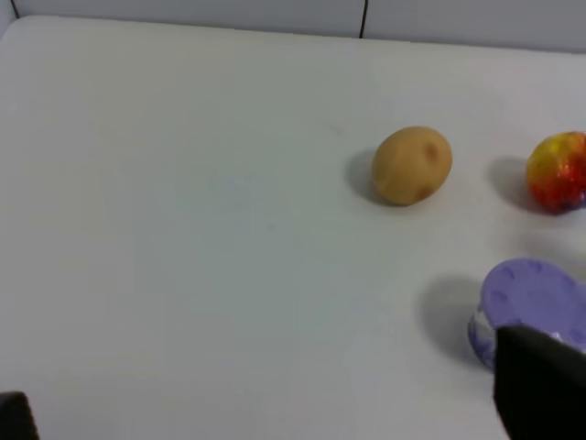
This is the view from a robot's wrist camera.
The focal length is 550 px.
The range from the camera to the potato at x=412, y=165 is 437 millimetres.
Depth-wise, of the spot at x=80, y=258 and the round lilac tub at x=531, y=297, the nearer is the round lilac tub at x=531, y=297.
A straight line from the glossy red-and-yellow ball at x=558, y=170 to the round lilac tub at x=531, y=297 would be 145 millimetres long.
The estimated depth of the glossy red-and-yellow ball at x=558, y=170 from the camera is 431 millimetres.
